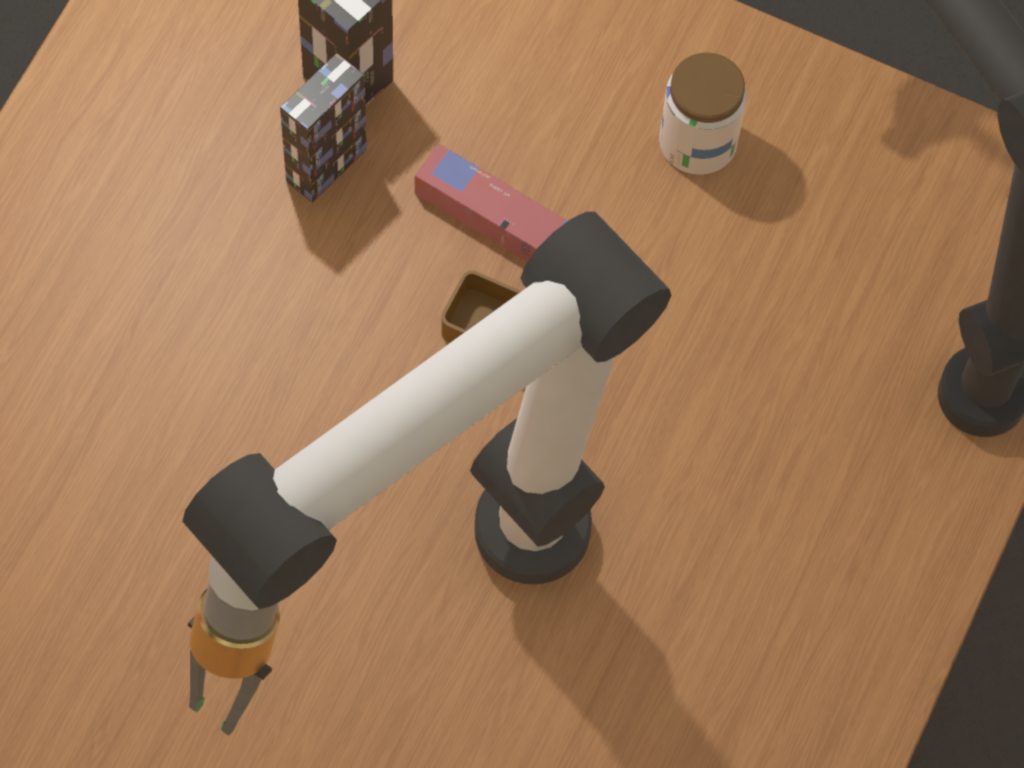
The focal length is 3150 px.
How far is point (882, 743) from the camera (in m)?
3.115
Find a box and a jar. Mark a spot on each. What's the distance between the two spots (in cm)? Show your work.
Box: pixel (324, 127), depth ≈ 321.6 cm
Jar: pixel (702, 113), depth ≈ 324.4 cm
Offset across the image ≈ 38.7 cm
Depth offset = 324.4 − 321.6 = 2.8 cm
Straight-line distance = √(offset across the image² + depth offset²) = √(38.7² + 2.8²) = 38.8 cm
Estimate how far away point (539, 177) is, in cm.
335.3
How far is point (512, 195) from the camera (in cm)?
329.6
